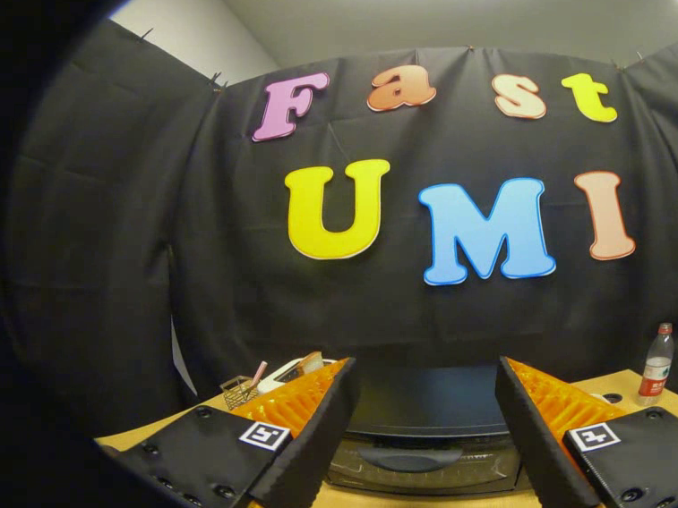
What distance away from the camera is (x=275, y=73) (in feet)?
3.911

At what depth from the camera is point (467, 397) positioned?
33.3 centimetres

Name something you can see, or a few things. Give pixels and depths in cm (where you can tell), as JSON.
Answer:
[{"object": "small wire basket", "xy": [239, 390]}, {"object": "black toaster oven", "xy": [424, 435], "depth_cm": 25.5}, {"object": "red cap", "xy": [666, 329], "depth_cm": 28.4}]

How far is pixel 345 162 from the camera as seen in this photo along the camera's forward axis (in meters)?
0.910

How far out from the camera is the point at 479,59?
2.835 feet

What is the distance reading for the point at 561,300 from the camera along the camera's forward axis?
0.612 meters

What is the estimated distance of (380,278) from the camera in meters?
0.799

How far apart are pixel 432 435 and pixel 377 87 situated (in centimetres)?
119.3

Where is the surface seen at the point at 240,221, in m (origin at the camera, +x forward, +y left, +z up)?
(0.990, 0.353, 0.124)

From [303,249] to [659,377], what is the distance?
0.990 meters

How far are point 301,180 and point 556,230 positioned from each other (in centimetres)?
81.0

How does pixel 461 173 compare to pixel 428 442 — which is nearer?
pixel 428 442

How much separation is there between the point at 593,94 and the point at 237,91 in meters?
1.651

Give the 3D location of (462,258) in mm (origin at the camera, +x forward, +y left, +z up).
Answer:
(732, -326, -16)

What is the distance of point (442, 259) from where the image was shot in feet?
2.442

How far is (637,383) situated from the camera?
1.200 ft

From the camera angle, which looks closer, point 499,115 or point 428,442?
point 428,442
